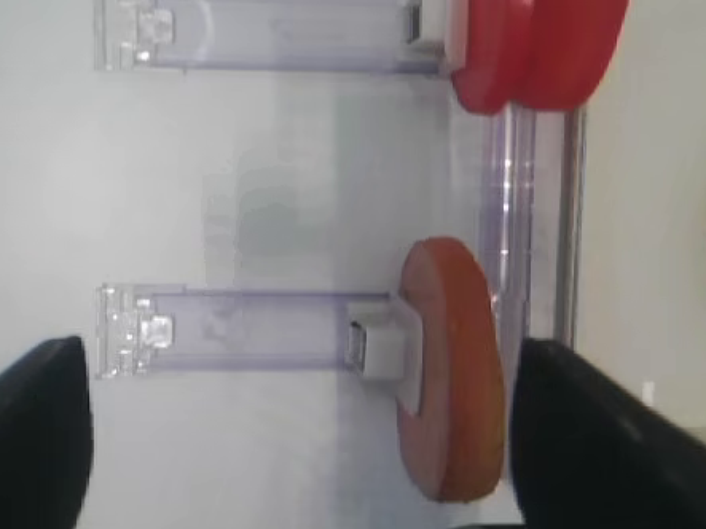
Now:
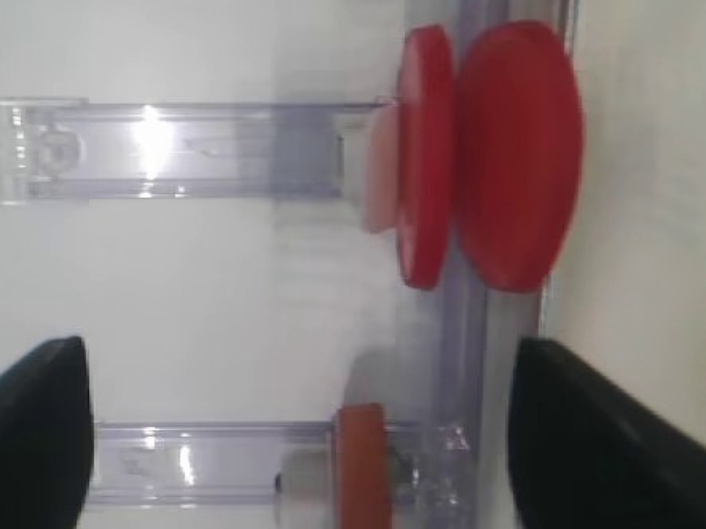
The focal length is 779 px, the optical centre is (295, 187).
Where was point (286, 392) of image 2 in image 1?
[349, 257]
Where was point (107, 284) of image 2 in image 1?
[194, 151]
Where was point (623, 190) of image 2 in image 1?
[636, 76]
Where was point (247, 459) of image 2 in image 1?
[313, 322]
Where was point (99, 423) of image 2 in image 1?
[183, 289]
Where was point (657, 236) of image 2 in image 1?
[664, 117]
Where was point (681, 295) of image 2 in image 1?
[685, 170]
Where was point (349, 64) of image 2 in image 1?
out of view
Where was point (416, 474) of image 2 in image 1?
hidden
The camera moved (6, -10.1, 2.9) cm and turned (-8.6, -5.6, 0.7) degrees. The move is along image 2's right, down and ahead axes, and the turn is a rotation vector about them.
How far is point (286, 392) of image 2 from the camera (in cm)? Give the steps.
Match in image 1: (349, 257)
Lens distortion: small
Without the rotation = (349, 257) rotated by (8.6, 5.6, -0.7) degrees = (426, 139)
Parallax in y = 139 - 392 = -253 px
Pixels from centre = 139 - 187 = -48 px
Depth = (focal length · move down - pixels from centre · move ahead) / parallax = (779 · (-10.1) - (-48) · 2.9) / (-253) = (-7867.9 - (-139.2)) / (-253) = -7728.7 / (-253) = 30.5 cm
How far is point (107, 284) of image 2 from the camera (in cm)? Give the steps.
Match in image 1: (194, 151)
Lens distortion: small
Without the rotation = (194, 151) rotated by (8.6, 5.6, -0.7) degrees = (269, 34)
Parallax in y = 34 - 284 = -250 px
Pixels from centre = 34 - 187 = -153 px
Depth = (focal length · move down - pixels from centre · move ahead) / parallax = (779 · (-10.1) - (-153) · 2.9) / (-250) = (-7867.9 - (-443.7)) / (-250) = -7424.2 / (-250) = 29.7 cm
